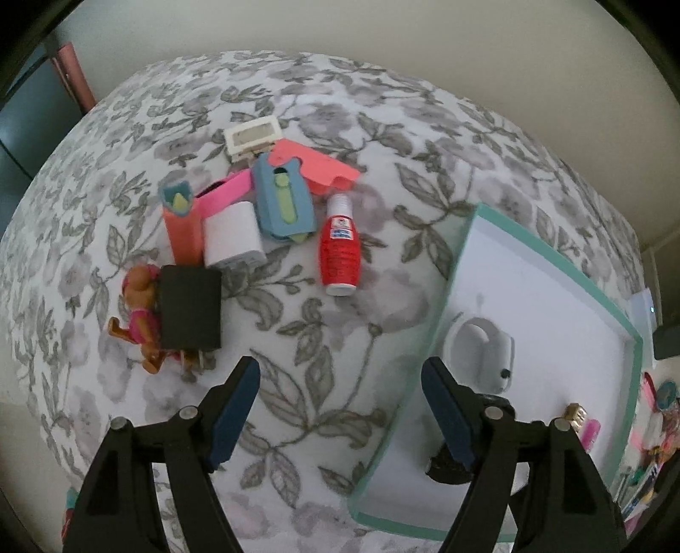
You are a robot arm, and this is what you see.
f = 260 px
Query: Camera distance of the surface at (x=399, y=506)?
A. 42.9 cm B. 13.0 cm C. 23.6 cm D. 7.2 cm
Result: B
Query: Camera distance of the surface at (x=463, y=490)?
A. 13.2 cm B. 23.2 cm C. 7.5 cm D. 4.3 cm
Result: A
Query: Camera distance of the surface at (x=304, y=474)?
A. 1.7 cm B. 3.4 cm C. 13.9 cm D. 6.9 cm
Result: C
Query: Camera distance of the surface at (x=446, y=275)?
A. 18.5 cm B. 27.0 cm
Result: A
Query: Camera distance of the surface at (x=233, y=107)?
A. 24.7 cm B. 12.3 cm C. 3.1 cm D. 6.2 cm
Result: A
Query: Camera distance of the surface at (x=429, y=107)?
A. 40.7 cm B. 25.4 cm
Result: B
